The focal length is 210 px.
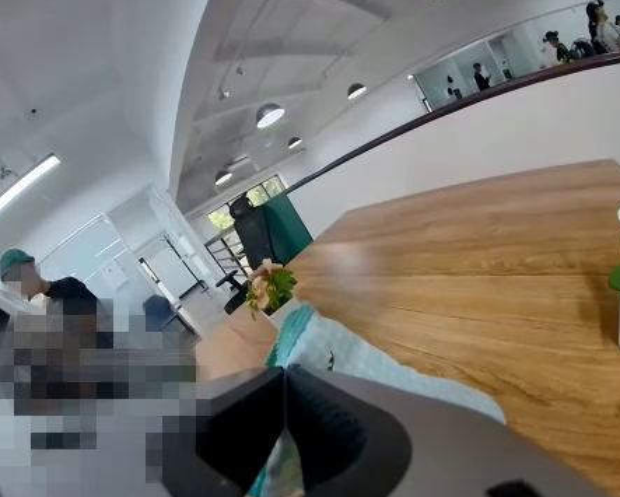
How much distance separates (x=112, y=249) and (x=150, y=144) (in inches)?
68.10

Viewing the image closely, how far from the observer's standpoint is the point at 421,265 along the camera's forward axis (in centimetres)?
39.0

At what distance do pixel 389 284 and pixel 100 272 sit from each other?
3824 mm

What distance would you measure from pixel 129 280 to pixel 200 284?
1842mm

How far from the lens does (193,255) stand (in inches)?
133.65

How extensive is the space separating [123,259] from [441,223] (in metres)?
3.825

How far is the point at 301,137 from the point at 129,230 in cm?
554.3

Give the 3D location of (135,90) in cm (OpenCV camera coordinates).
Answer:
(-206.1, -200.9, 175.7)

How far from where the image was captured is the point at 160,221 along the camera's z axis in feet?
11.424

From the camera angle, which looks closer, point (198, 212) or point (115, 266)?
point (115, 266)

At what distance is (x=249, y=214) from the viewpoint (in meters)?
1.606

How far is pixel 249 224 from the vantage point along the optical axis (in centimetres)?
164.7

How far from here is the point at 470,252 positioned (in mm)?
343

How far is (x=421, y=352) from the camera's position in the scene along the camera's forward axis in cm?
23.9

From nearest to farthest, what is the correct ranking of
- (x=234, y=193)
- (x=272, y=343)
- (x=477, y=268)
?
(x=477, y=268) < (x=272, y=343) < (x=234, y=193)

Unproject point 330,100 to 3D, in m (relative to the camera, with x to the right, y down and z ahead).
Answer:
(0.663, -4.136, 5.335)

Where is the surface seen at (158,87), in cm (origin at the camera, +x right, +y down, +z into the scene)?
(-136.6, -156.3, 144.4)

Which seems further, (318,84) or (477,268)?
(318,84)

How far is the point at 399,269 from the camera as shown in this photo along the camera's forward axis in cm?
41.7

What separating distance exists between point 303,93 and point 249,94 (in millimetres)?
1873

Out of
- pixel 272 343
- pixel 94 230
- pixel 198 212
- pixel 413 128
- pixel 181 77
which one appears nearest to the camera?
pixel 272 343

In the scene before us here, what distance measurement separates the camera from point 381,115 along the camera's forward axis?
16.578 feet
